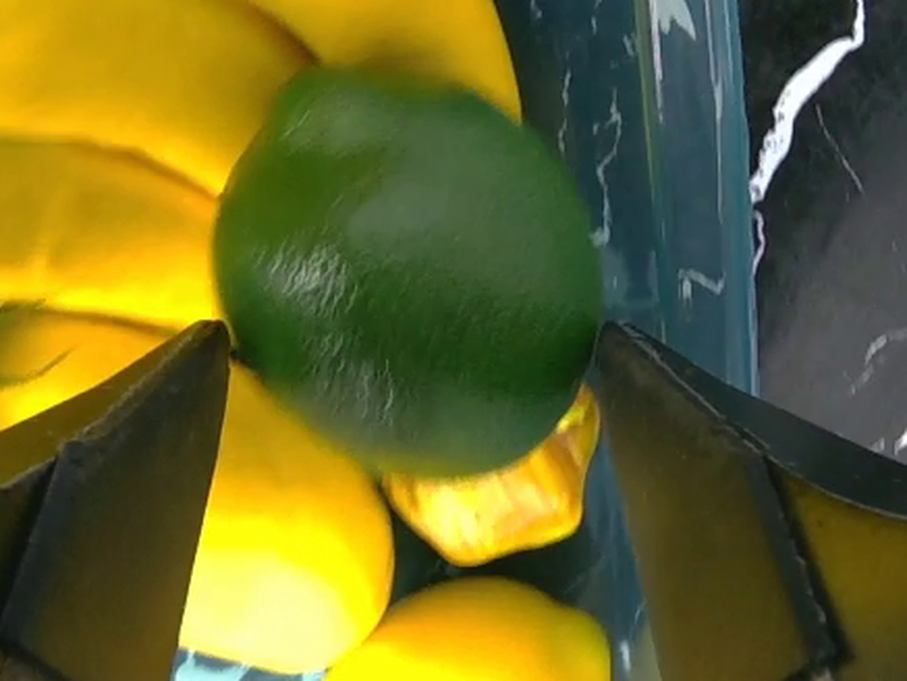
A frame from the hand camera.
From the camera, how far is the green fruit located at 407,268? Roughly 123 millimeters
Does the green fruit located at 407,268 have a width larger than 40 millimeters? Yes
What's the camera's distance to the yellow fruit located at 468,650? Roughly 194 millimeters
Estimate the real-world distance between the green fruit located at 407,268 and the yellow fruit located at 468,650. Roughly 119 millimeters
